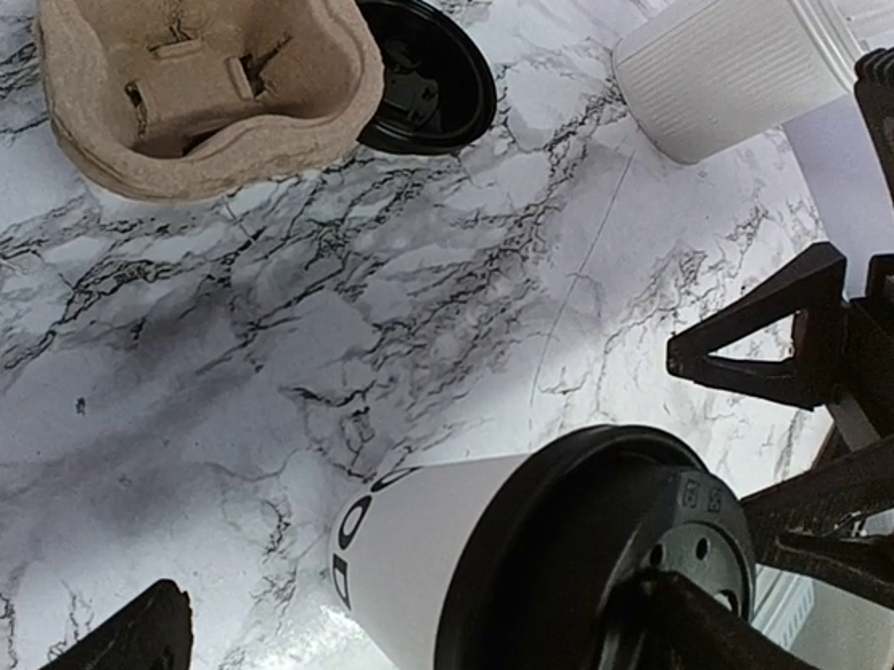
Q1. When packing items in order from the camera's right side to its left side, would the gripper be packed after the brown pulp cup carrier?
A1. no

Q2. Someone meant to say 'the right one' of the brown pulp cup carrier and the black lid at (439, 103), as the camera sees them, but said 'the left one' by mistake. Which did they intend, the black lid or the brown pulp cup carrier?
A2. the black lid

